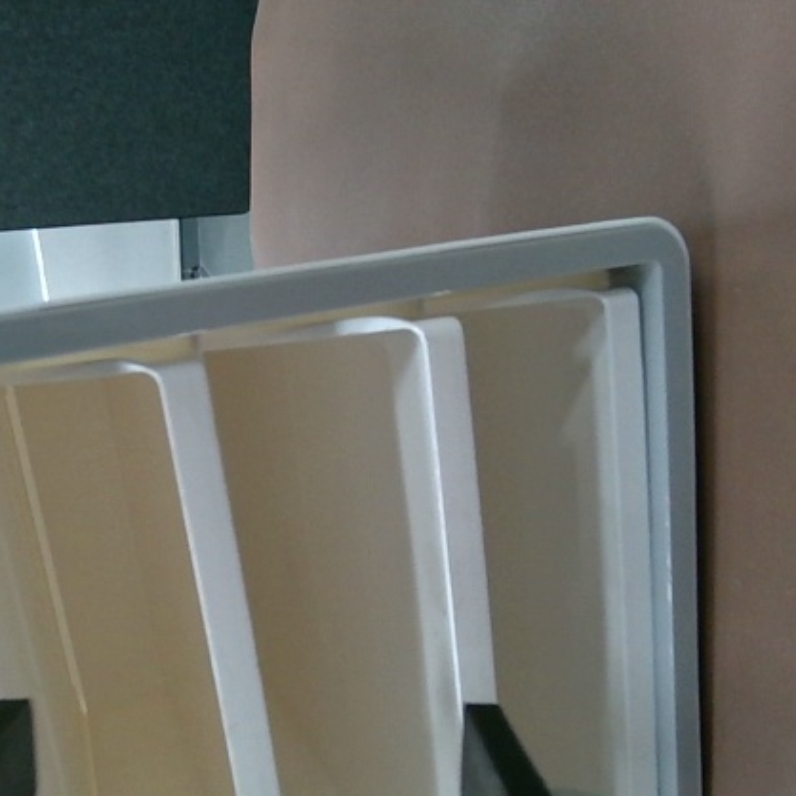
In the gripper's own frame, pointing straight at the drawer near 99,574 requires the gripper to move down.
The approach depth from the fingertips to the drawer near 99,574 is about 37.9 cm.
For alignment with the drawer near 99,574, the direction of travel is left.
